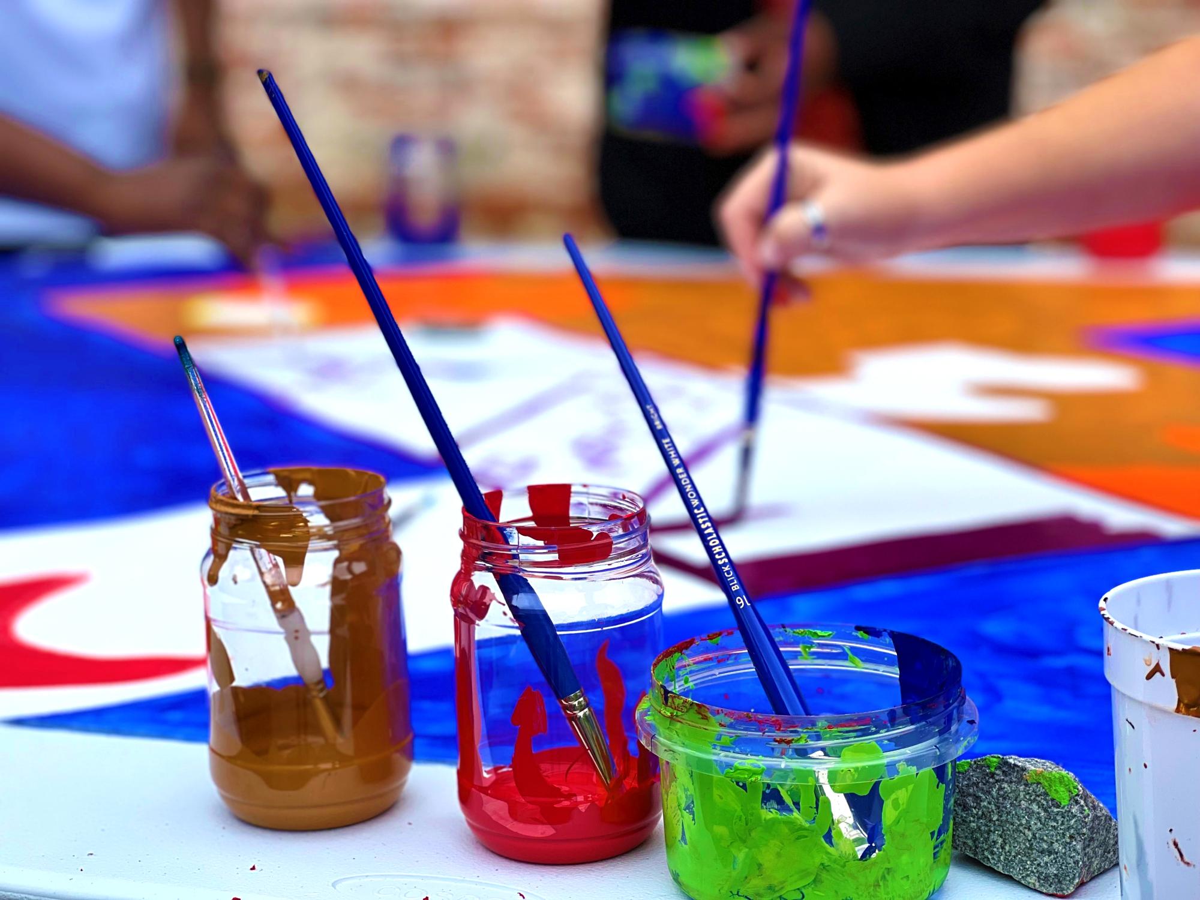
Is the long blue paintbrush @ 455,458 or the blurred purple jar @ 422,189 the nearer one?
The long blue paintbrush, by the look of it.
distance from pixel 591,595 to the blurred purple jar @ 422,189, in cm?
It's about 150.6 centimeters.
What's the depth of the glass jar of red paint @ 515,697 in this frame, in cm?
I'd say 75.9 centimeters.
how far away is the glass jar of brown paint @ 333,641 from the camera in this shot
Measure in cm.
The glass jar of brown paint @ 333,641 sits about 78.1 centimeters away.
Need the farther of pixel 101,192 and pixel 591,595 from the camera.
That would be pixel 101,192.
